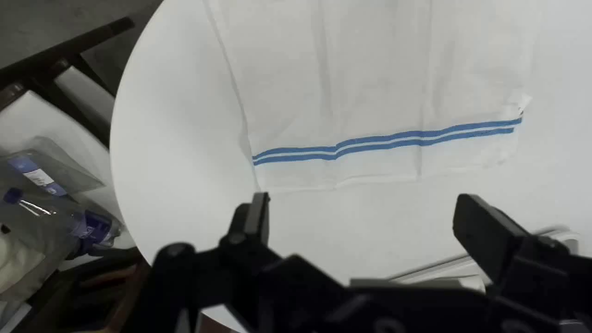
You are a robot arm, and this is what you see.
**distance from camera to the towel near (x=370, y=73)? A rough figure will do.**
47 cm

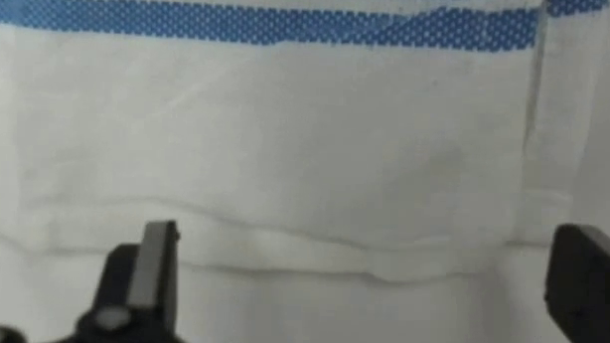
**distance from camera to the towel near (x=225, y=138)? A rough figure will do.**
20 cm

